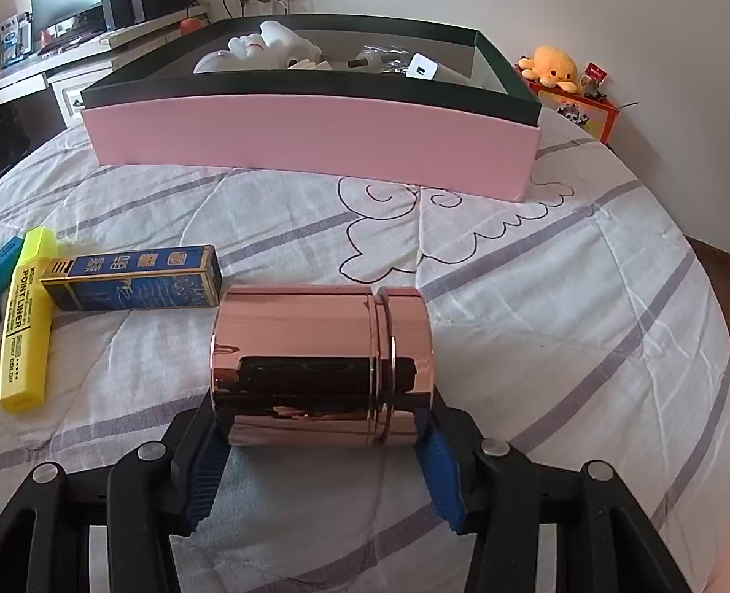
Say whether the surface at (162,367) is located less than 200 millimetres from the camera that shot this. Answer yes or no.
yes
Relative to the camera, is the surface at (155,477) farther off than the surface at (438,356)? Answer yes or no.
no
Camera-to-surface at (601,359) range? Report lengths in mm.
126 millimetres
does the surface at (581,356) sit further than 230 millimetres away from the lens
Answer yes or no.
no
